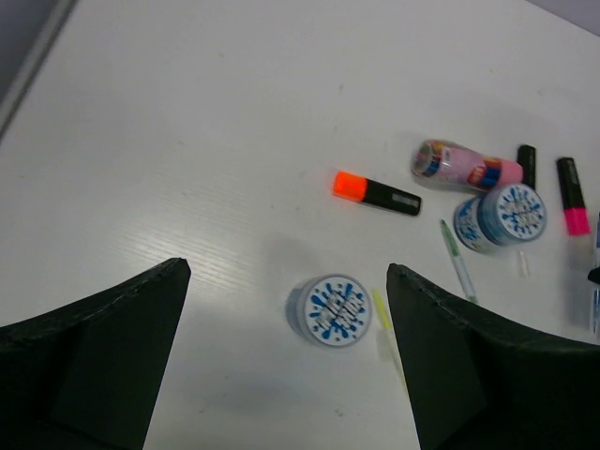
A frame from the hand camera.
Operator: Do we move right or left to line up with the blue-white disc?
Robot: right
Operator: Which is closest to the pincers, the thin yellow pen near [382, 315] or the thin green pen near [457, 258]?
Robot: the thin yellow pen
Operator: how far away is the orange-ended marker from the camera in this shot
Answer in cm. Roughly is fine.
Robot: 40 cm
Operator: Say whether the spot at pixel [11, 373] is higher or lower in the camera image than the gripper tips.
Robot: lower
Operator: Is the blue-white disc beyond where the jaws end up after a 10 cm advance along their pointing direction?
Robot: no
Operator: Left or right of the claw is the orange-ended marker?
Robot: right
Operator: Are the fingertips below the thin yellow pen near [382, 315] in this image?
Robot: no
